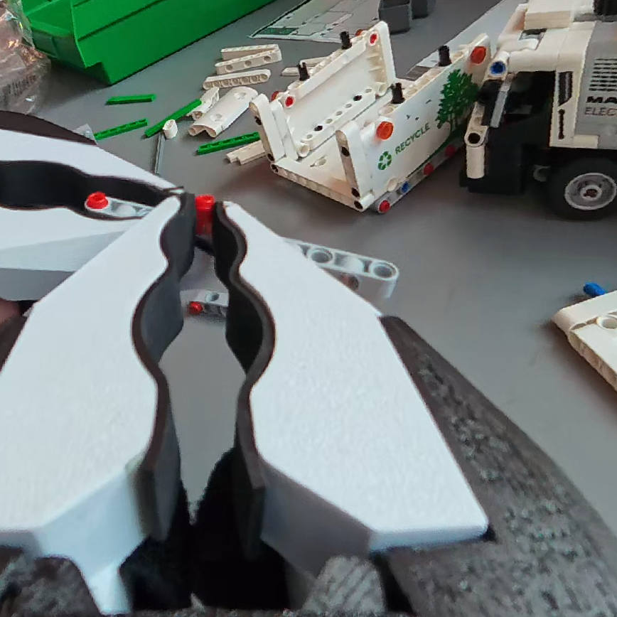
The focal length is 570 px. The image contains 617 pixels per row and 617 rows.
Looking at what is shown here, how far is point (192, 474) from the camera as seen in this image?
204 mm

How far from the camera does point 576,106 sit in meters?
0.230

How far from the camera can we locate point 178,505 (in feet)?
0.625

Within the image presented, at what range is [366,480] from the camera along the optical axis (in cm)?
7.3

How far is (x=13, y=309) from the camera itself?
0.511 ft

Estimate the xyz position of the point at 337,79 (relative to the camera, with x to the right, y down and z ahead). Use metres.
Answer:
(0.014, -0.132, 0.323)

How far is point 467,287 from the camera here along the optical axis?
249 mm

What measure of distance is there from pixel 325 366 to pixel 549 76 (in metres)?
0.215

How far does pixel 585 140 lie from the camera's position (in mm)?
238

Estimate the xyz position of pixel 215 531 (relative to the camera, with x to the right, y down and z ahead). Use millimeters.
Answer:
(-32, 69, 184)

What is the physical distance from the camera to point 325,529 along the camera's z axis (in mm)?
69

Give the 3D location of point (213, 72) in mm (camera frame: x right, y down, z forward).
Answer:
(-85, -204, 470)

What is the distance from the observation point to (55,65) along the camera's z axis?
1.895ft
